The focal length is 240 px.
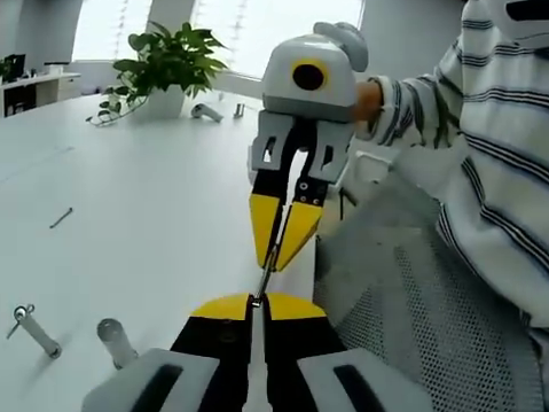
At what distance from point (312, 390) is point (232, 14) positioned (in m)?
2.78

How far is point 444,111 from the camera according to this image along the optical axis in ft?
0.90

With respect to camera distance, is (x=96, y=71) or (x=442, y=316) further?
(x=96, y=71)

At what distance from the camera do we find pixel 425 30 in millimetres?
1592

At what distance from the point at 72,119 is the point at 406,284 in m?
0.95

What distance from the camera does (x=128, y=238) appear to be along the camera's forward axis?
270mm

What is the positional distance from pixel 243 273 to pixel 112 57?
357.6cm

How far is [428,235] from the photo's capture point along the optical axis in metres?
0.23

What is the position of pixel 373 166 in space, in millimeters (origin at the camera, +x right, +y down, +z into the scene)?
(696, -262, 1595)

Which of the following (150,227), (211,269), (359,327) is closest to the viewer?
(359,327)

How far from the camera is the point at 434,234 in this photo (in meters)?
0.22

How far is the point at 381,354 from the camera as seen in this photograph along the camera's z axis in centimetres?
18.4

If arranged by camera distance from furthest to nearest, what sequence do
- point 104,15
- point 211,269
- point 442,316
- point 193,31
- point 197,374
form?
point 104,15, point 193,31, point 211,269, point 442,316, point 197,374

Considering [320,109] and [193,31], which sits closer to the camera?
[320,109]

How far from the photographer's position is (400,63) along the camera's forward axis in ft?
6.05

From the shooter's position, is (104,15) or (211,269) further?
(104,15)

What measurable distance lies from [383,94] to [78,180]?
1.628 ft

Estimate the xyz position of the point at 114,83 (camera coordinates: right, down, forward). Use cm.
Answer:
(-211.6, -161.1, 240.5)

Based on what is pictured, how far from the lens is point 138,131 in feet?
1.96

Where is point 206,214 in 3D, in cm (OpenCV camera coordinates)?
(-10.4, 1.3, 36.5)

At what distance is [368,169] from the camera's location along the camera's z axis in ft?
5.27

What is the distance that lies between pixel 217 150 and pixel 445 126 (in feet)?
1.71

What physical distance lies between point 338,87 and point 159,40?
78.9 centimetres
